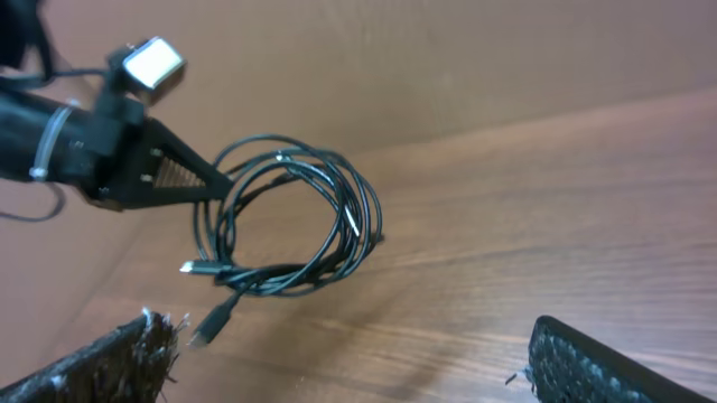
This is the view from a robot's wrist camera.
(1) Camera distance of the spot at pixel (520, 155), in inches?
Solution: Roughly 22.3 in from the viewpoint.
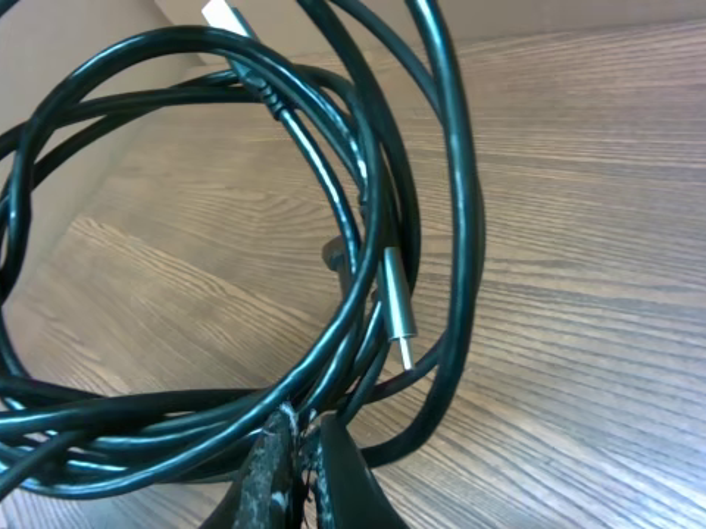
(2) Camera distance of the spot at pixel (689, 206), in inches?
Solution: Roughly 14.0 in from the viewpoint.
